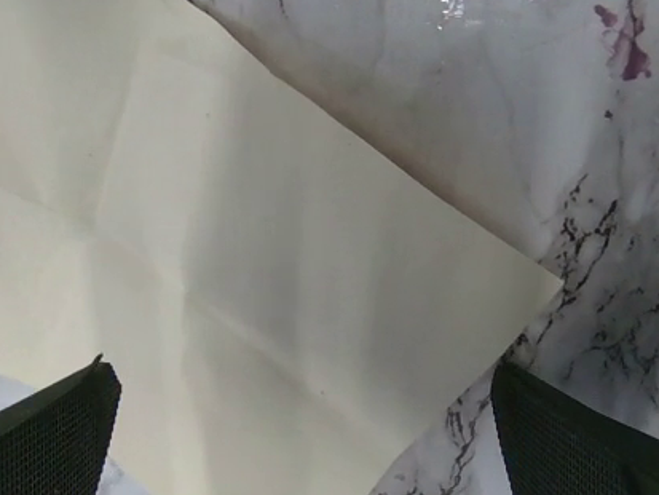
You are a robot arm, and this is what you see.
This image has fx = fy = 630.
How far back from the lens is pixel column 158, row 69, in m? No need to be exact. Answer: around 0.15 metres
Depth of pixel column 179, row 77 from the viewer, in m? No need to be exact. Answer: around 0.15 metres
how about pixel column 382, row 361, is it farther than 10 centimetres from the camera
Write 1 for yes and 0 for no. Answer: 1
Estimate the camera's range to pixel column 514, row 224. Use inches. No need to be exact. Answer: around 5 inches
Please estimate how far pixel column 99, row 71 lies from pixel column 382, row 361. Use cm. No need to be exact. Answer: around 10 centimetres
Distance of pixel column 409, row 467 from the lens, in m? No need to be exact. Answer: around 0.17 metres
